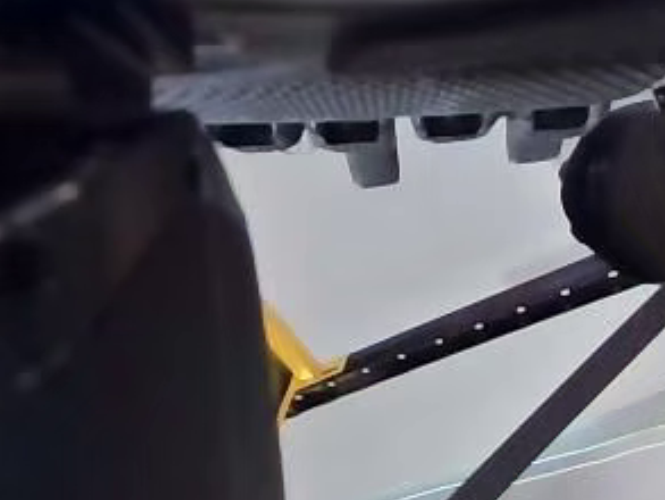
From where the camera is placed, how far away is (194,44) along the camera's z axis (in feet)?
0.20

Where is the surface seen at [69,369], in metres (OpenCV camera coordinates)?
(-0.016, 0.007, 0.042)

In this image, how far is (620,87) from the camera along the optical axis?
74mm

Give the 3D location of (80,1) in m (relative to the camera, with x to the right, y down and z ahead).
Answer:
(-0.019, -0.019, 0.054)

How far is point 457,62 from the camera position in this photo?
0.07m

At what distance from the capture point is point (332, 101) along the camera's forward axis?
7.7cm

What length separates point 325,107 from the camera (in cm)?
8.1

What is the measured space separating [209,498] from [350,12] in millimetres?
40

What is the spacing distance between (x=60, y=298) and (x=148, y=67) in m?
0.03

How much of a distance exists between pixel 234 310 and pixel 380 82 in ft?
0.10

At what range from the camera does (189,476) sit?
49 millimetres

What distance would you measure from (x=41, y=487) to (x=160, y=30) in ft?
0.12

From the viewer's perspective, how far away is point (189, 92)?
70 mm

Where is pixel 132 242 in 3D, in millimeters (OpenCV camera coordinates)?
(-13, 0, 47)

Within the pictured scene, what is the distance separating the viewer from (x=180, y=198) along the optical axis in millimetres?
53

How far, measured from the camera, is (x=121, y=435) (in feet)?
0.14
